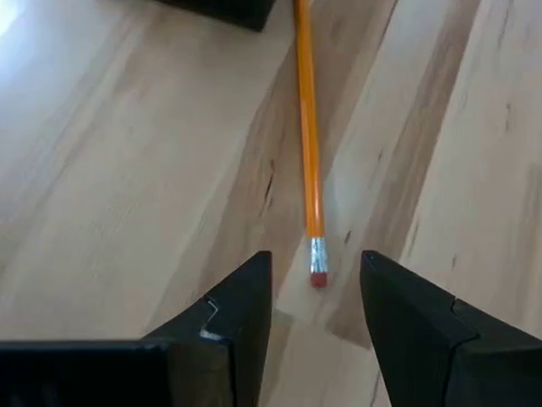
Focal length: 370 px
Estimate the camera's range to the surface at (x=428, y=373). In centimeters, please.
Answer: 7 cm
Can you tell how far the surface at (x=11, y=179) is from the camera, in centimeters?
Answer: 17 cm
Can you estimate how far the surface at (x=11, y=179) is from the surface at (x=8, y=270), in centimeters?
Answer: 4 cm
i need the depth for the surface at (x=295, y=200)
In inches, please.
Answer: 7 in
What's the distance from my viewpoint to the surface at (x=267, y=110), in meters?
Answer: 0.18 m
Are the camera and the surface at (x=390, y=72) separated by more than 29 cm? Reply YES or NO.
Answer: NO
